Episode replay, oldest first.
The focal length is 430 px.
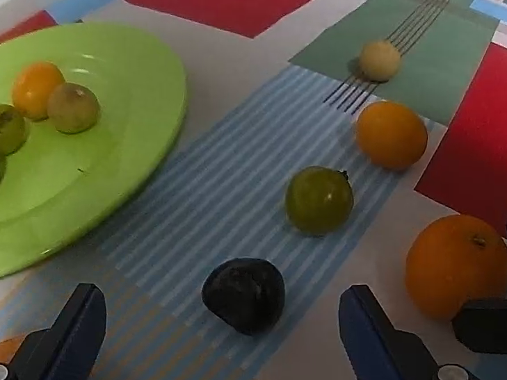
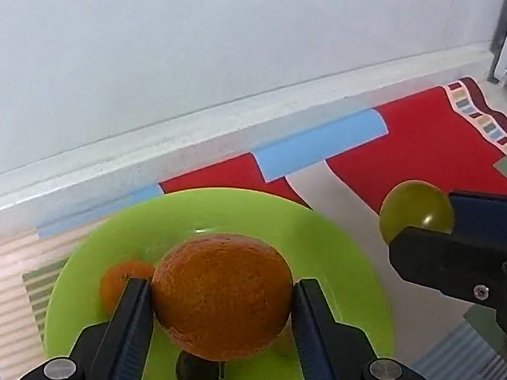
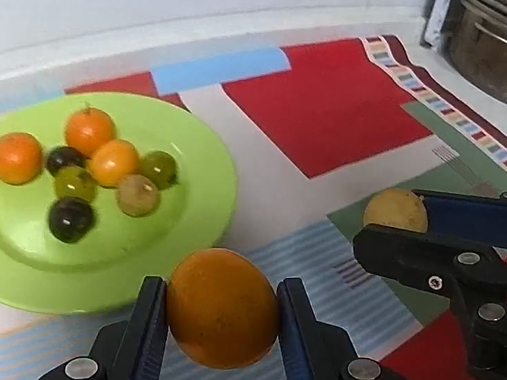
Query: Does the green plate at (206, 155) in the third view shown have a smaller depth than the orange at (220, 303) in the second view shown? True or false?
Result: False.
